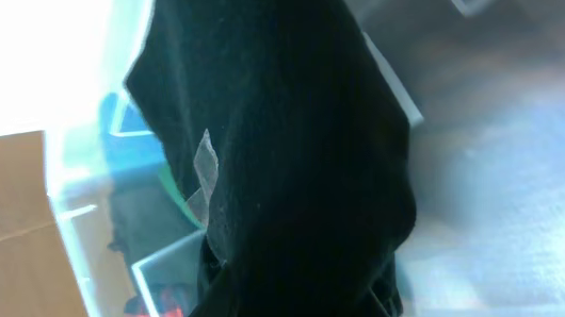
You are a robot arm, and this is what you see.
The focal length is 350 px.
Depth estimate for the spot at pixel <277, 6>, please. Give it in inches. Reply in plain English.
The spot at pixel <277, 6> sits 3.3 in from the camera.
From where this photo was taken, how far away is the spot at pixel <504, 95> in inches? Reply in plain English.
Judging by eye, the spot at pixel <504, 95> is 5.6 in from the camera.
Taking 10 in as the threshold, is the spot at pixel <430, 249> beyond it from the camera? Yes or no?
No.
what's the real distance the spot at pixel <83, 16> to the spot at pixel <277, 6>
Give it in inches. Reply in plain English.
The estimated distance from the spot at pixel <277, 6> to the spot at pixel <83, 16> is 20.7 in.
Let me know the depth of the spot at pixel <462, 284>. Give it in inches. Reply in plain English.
The scene depth at the spot at pixel <462, 284> is 7.0 in.
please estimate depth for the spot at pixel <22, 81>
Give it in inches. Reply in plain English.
From the lens, the spot at pixel <22, 81> is about 23.5 in away.
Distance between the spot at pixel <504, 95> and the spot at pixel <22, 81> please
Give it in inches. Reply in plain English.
The 3D distance between the spot at pixel <504, 95> and the spot at pixel <22, 81> comes to 28.0 in.
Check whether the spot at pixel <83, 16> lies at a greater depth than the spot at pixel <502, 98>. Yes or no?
Yes.
